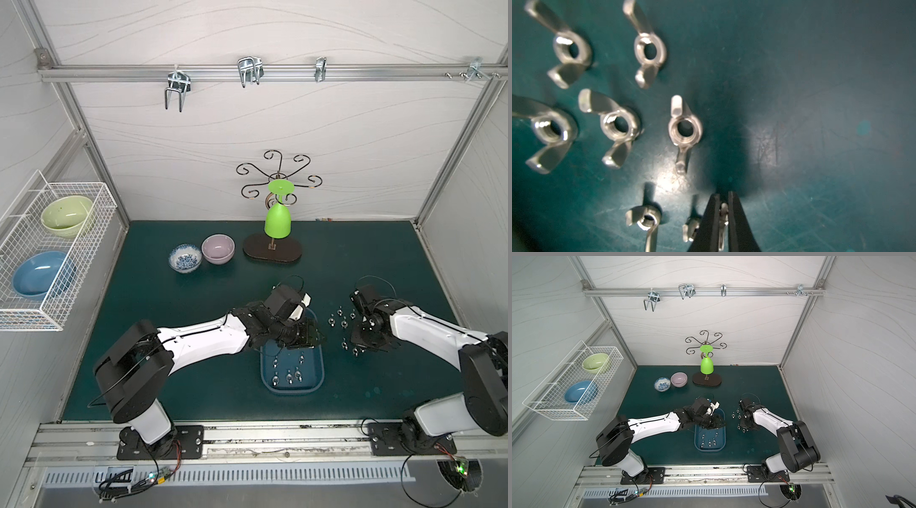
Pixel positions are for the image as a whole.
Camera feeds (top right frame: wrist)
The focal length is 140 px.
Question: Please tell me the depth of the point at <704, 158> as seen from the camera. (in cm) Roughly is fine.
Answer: 10 centimetres

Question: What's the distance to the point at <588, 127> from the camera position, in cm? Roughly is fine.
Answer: 9 centimetres

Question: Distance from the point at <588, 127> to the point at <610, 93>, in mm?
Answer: 26 millimetres

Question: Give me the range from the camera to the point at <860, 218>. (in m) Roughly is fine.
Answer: 0.11 metres

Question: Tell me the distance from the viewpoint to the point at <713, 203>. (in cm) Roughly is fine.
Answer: 9 centimetres

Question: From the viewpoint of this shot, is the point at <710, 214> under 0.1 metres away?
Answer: yes

